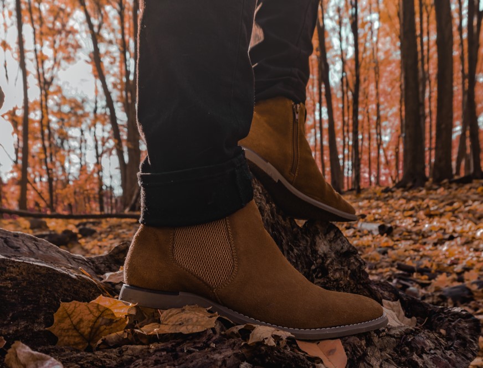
1. depth of the brown suede chelsea boot near (239, 280)
(Unit: m)
Roughly 0.48 meters from the viewpoint.
2. depth of the rolled pant cuff near (195, 194)
(Unit: m)
I'd estimate 0.47 meters.
3. The rubber sole near (234, 315), length end to end? (Unit: m)
I make the rubber sole near (234, 315) about 0.29 meters.
4. Depth estimate for the rubber sole near (234, 315), please. (Unit: m)
It's 0.48 meters away.
